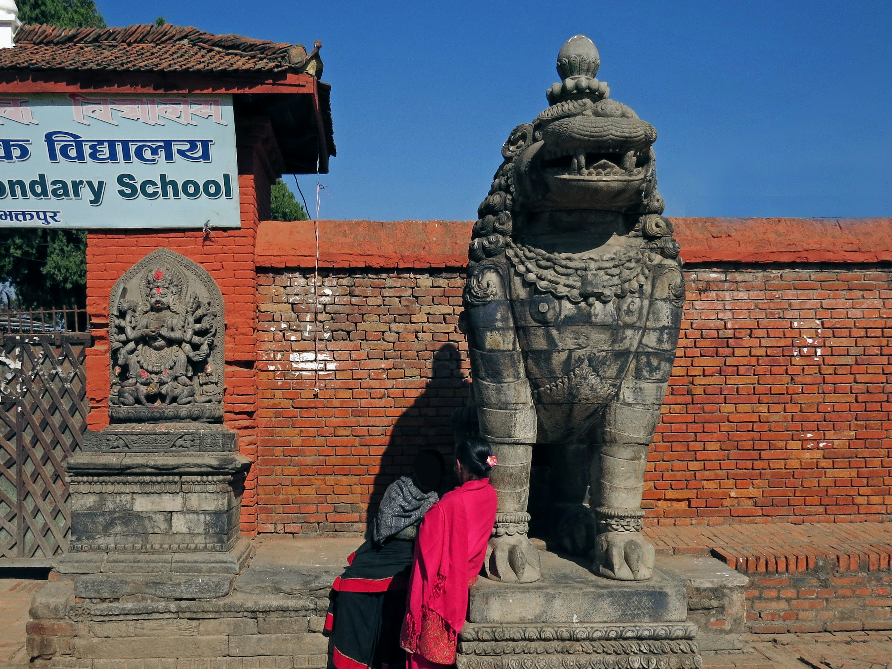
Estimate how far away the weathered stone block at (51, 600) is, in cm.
452.7
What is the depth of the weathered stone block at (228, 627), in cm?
455.9
